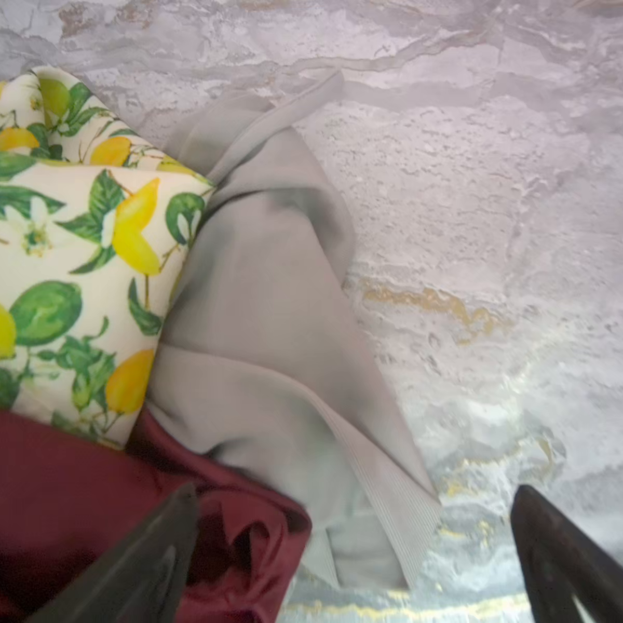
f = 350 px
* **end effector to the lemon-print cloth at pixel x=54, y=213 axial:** 6 centimeters
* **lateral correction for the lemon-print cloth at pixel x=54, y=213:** left
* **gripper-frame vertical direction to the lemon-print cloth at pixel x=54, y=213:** up
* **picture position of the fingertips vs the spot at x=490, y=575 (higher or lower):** higher
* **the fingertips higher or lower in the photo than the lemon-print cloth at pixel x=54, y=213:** lower
